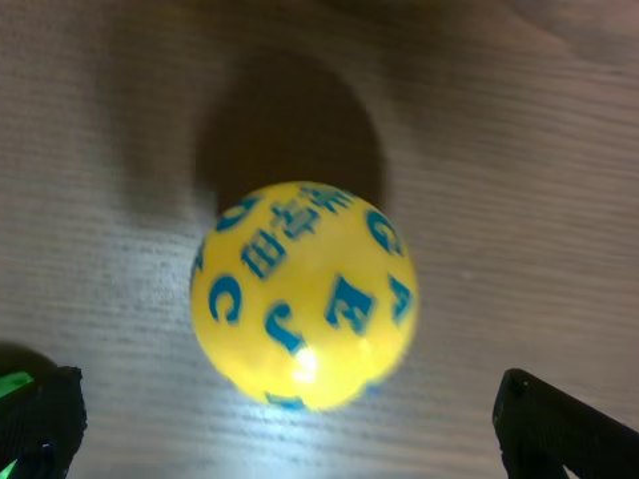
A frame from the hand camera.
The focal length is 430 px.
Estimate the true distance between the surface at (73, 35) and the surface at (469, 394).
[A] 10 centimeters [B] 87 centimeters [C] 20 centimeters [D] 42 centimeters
C
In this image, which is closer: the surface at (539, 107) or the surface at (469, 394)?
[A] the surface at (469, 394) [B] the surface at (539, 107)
B
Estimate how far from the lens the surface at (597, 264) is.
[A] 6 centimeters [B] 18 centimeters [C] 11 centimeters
B
